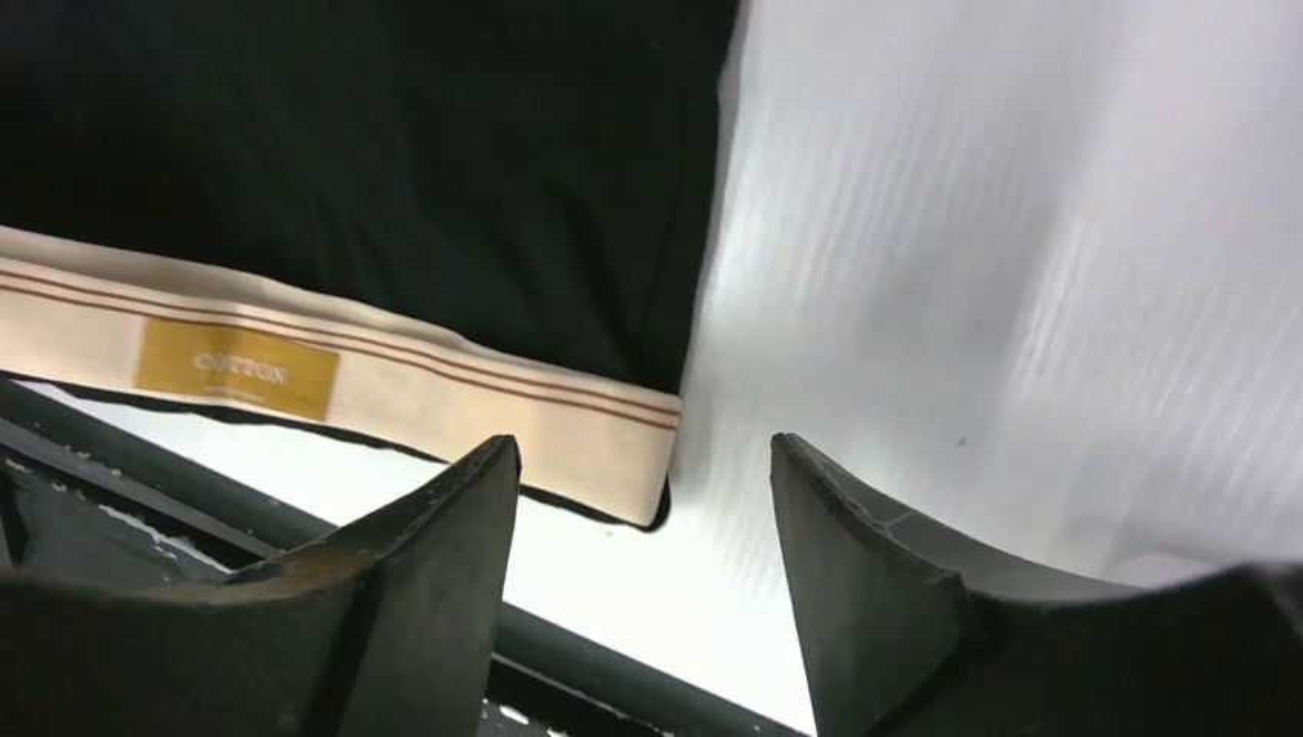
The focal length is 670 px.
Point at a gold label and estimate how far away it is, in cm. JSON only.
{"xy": [218, 361], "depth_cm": 20.8}
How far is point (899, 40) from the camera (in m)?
0.138
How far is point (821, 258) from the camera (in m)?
0.157
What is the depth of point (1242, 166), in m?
0.124
